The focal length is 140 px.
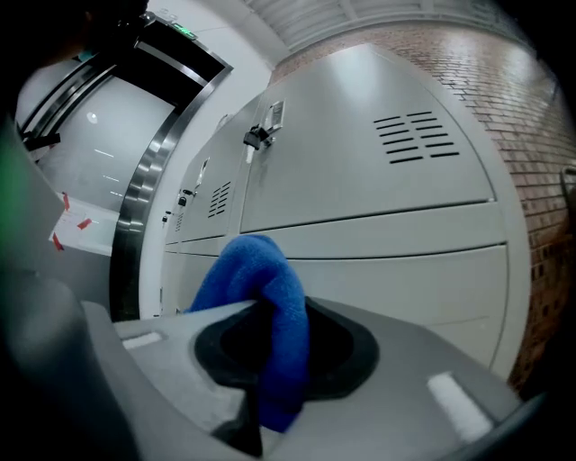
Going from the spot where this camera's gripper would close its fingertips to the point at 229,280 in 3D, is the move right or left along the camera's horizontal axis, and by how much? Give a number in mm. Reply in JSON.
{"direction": "left", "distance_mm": 38}

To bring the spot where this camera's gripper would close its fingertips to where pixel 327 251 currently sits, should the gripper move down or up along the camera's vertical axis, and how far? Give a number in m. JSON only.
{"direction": "up", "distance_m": 0.035}

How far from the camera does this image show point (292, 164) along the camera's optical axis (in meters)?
0.153

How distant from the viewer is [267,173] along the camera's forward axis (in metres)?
0.174

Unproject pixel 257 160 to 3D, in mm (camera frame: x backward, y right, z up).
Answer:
(-197, -49, 108)

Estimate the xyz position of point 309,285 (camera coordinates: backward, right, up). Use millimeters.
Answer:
(-109, 17, -47)

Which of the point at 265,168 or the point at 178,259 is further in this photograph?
the point at 178,259

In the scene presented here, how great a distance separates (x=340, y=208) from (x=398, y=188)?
4.9cm

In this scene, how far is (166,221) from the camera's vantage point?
483mm

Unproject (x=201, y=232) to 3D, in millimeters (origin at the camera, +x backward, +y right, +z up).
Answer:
(-253, -182, -7)

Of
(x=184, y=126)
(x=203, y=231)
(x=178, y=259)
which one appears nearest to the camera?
(x=203, y=231)

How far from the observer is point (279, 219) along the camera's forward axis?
143 mm

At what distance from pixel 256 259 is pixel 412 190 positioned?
0.418 feet

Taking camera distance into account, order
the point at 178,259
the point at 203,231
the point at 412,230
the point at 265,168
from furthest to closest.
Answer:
1. the point at 178,259
2. the point at 203,231
3. the point at 265,168
4. the point at 412,230

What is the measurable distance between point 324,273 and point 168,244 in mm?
609

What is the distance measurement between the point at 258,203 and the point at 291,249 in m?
0.078

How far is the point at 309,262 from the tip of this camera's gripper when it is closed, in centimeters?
3.5

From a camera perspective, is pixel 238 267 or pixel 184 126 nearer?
pixel 238 267

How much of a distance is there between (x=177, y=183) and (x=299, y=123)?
2.434 feet

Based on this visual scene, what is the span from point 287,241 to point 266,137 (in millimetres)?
148

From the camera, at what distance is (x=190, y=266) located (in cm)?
25.5

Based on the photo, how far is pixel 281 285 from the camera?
0.285ft

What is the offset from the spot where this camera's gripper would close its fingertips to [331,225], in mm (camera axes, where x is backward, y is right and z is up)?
(-4, 43, 56)

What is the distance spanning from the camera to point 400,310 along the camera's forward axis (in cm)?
6.8

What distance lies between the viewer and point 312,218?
0.401 feet

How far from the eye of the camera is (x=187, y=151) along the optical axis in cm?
62.9

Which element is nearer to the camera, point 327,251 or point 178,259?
point 327,251
